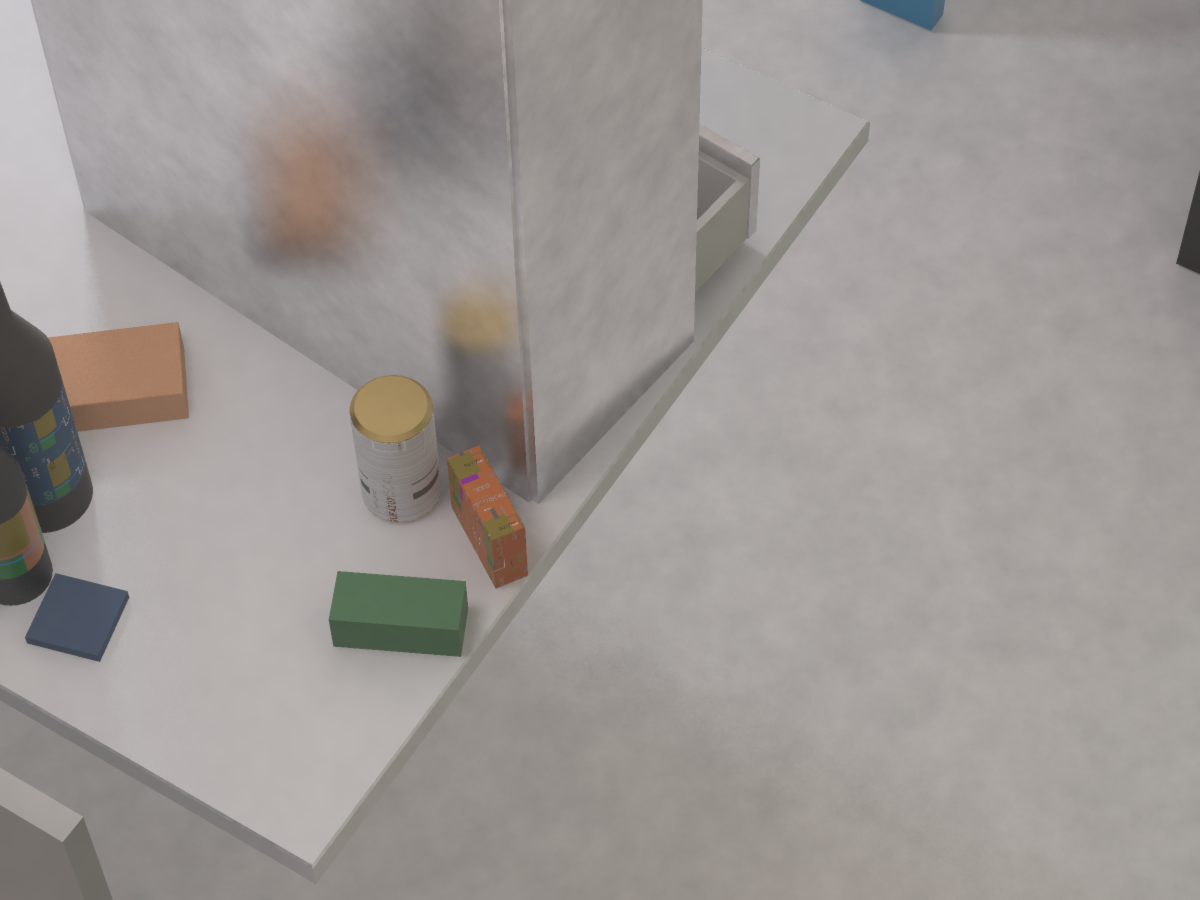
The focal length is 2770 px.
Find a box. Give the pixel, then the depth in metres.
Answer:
(487, 516), 2.186 metres

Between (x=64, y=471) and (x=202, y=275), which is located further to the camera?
(x=202, y=275)

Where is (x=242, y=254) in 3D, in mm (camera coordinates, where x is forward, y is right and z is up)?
(2313, -299, 163)

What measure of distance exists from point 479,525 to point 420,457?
72 mm

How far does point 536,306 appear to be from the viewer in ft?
6.81

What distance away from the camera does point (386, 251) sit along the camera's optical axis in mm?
2141

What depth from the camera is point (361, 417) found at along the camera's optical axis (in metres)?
2.18

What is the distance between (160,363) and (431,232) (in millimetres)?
358

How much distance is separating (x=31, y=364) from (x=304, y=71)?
12.42 inches

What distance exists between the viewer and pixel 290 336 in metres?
2.36

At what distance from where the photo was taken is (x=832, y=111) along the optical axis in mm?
2522

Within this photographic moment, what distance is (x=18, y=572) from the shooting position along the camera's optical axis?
2.19 metres

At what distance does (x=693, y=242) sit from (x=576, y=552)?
0.95 m

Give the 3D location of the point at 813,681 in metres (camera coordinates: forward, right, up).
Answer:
(3.062, 0.236, -0.256)

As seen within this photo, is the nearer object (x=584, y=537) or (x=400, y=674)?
(x=400, y=674)

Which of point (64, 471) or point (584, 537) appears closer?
point (64, 471)

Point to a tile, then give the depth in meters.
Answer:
[77,617], 2.211 meters

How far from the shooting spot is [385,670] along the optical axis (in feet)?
7.19

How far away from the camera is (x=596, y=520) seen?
3188 mm
